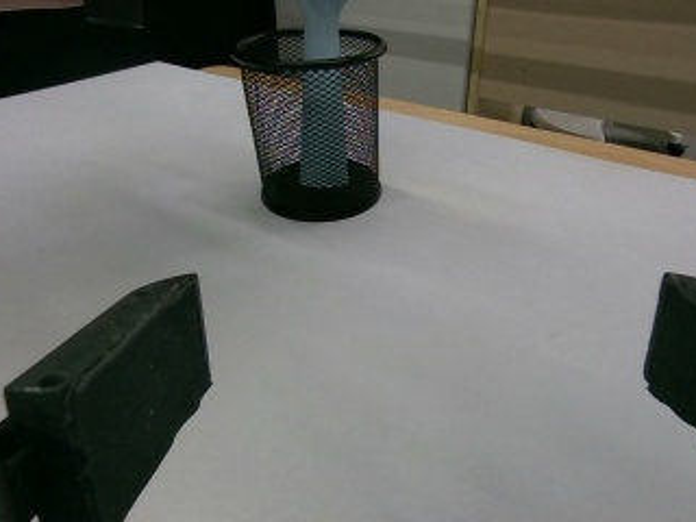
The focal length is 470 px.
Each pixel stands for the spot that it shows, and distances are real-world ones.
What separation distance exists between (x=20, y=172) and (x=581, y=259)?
1.323 ft

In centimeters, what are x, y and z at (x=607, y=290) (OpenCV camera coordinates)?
(13.5, 1.5, 23.6)

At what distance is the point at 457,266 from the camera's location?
0.850 feet

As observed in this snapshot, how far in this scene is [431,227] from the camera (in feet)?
0.959

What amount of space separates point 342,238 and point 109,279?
0.421 ft

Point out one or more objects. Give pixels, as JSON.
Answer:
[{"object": "black mesh cup", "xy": [312, 125]}]

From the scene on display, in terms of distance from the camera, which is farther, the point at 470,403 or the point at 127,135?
the point at 127,135

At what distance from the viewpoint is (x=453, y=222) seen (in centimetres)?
29.6

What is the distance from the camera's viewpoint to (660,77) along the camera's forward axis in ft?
3.791

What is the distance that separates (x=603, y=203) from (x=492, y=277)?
12.4cm

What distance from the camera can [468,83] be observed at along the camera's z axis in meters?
1.446

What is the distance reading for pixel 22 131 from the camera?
448mm

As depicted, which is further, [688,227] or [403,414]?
[688,227]

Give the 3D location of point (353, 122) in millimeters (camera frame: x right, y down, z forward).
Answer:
(4, -80, 276)

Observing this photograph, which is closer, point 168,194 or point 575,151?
point 168,194

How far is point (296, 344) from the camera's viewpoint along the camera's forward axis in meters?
0.216

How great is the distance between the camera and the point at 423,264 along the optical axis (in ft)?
0.858

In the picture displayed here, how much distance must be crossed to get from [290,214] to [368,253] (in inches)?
2.48
